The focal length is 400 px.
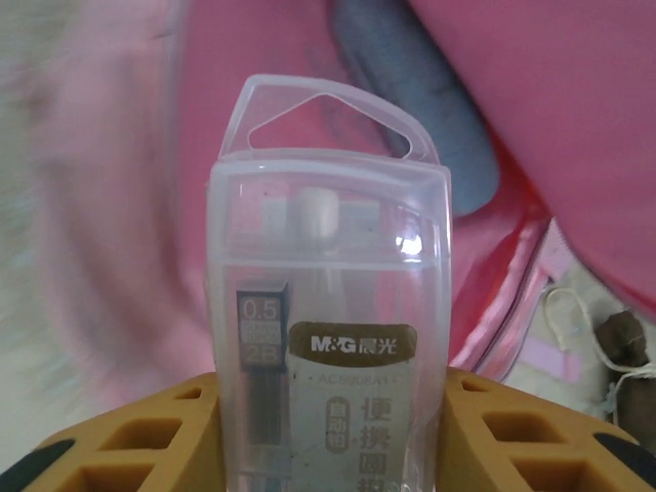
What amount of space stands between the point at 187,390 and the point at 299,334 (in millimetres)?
28

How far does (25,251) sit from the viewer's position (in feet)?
0.69

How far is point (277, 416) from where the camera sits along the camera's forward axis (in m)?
0.08

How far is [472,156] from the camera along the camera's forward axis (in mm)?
258

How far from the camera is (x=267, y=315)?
0.249ft

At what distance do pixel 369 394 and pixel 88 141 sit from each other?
0.775 ft

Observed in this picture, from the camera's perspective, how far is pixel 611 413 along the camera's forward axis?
1.257ft

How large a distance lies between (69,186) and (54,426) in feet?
0.42

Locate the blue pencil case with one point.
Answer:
(448, 125)

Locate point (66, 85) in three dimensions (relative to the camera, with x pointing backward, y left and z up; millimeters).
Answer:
(-236, 153, 95)

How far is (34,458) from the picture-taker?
0.06 m

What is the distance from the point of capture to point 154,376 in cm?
22.7

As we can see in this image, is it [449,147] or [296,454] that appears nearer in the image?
[296,454]

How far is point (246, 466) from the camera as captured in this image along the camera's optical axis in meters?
0.08

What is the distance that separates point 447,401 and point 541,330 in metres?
0.35

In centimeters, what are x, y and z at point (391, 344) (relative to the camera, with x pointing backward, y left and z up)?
(-7.3, -1.2, -1.8)

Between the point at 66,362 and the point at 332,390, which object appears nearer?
the point at 332,390

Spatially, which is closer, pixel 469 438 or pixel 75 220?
pixel 469 438
